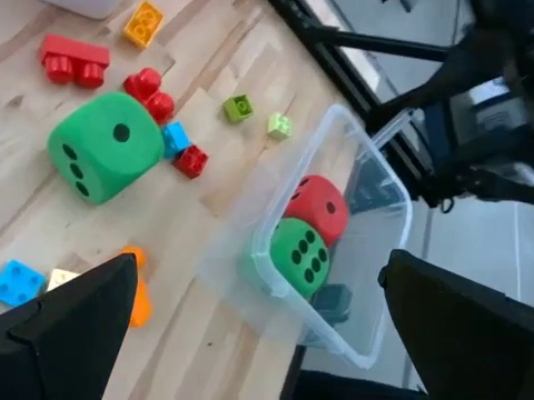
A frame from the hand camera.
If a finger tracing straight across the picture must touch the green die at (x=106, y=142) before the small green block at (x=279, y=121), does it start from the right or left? Left.
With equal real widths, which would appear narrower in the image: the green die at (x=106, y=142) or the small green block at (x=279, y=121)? The small green block.
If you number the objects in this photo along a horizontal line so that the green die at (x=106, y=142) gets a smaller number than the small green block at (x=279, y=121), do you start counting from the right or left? Left.
